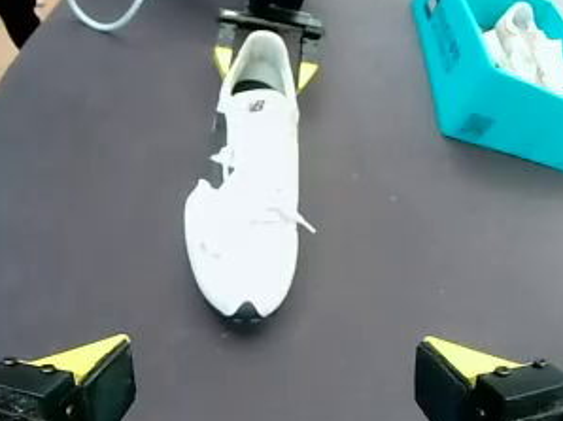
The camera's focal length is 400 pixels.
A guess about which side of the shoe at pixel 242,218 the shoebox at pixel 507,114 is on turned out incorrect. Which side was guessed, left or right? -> left
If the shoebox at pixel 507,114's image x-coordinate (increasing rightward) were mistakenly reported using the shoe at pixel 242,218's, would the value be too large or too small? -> too small
